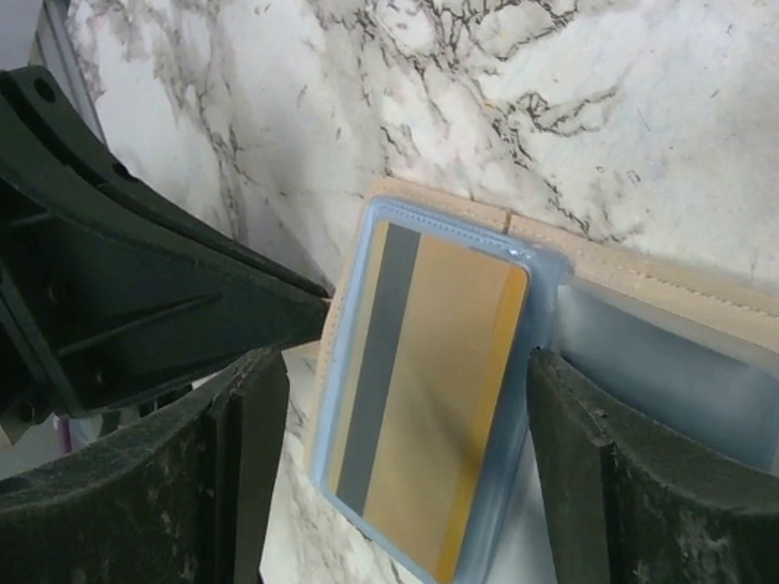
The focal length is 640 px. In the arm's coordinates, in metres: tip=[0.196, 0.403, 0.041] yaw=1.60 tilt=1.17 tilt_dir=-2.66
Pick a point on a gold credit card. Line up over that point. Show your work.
Gold credit card: at (441, 300)
Where the gripper would land: (454, 362)
Offset right in the picture ~ -0.004 m
Offset up in the picture ~ 0.016 m
Picture right, in the arm's axes = (cos(yaw), sin(yaw)) = (cos(1.60), sin(1.60)) = (-0.029, 1.000)
Picture up, in the arm's axes = (-sin(yaw), cos(yaw)) = (-1.000, -0.029)
Move = offset right * picture right + offset up * picture up = -0.004 * (-0.029, 1.000) + 0.016 * (-1.000, -0.029) = (-0.016, -0.004) m
Target = tip + move = (0.196, 0.403) + (-0.016, -0.004) = (0.180, 0.399) m
Length of the move = sqrt((-0.016)**2 + (-0.004)**2) = 0.016 m
Lined up already (within 0.02 m)? 0.016 < 0.02, so yes
